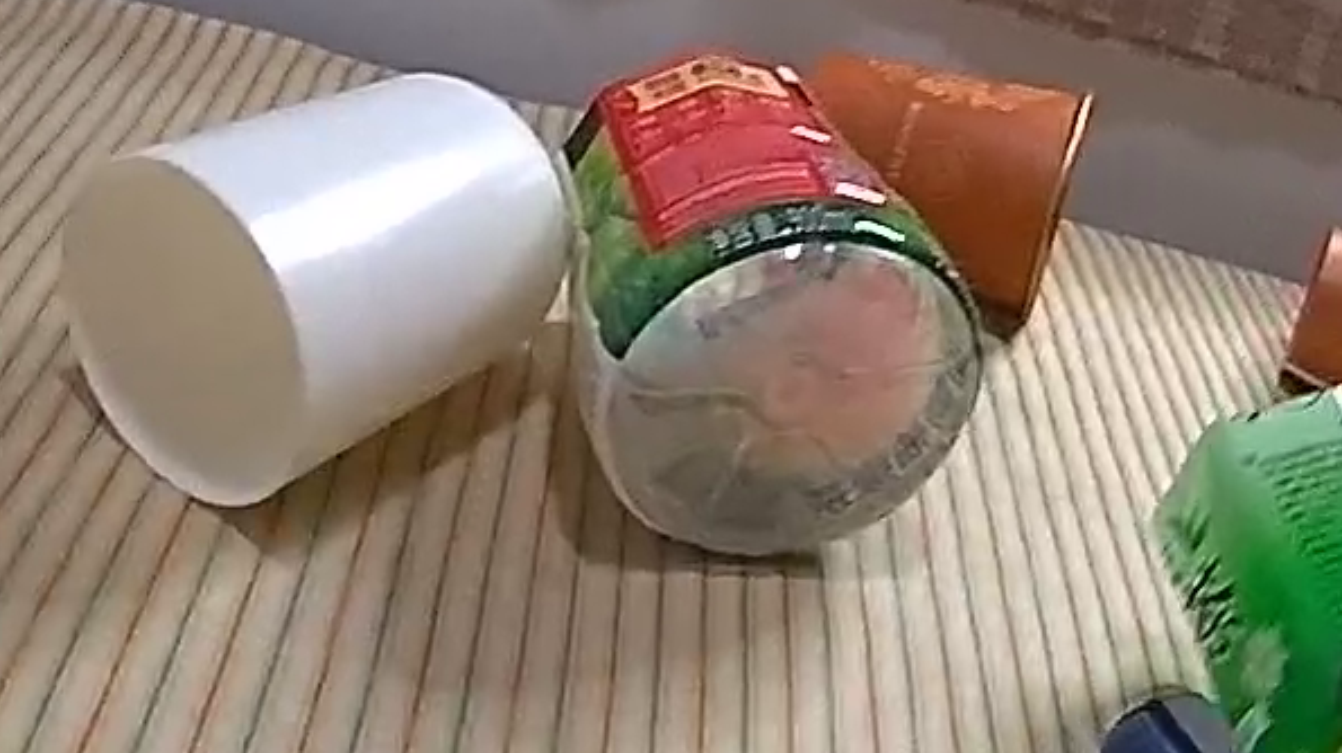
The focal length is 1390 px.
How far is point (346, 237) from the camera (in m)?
0.265
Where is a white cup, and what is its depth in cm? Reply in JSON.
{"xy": [276, 278], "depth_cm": 24.8}
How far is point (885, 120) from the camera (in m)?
0.399
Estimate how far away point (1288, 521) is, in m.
0.242
